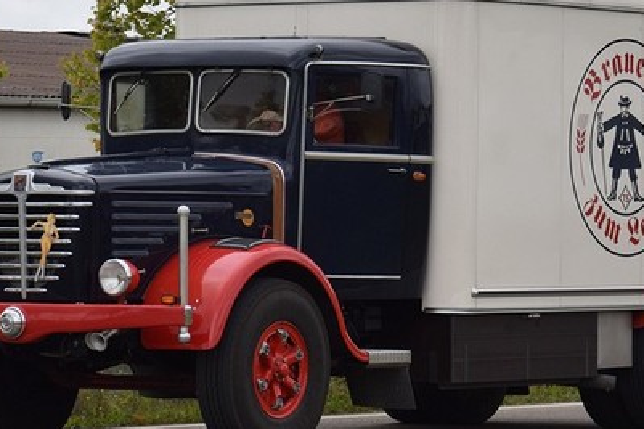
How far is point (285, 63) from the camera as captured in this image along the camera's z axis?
652 inches

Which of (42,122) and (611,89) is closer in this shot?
(611,89)

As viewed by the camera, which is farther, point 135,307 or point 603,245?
point 603,245

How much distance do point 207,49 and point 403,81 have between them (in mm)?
1438

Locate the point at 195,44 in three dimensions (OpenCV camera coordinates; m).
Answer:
(-0.92, -1.24, 17.08)

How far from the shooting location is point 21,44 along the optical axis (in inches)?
2347

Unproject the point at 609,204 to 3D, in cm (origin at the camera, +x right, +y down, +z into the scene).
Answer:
(224, -8, 1829)

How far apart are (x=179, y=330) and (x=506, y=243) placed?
339 cm

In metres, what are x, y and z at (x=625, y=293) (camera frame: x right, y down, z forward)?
(2.38, 0.62, 18.39)

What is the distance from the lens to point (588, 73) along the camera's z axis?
1811 cm

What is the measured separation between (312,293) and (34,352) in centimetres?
196

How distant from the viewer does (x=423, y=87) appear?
17.0 meters

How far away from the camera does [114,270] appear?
15084 mm

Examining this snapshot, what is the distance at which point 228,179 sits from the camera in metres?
16.0

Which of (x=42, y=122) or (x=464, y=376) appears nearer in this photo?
(x=464, y=376)

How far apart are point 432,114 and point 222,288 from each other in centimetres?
280

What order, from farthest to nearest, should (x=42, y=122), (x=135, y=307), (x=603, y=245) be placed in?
(x=42, y=122) → (x=603, y=245) → (x=135, y=307)

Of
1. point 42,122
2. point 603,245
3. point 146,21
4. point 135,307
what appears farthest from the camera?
point 42,122

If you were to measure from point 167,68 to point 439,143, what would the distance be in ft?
6.76

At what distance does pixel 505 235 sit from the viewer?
1735 cm

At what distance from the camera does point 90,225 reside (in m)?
15.3

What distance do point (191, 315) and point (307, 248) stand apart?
1901 mm

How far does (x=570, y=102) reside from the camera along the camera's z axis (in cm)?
1792
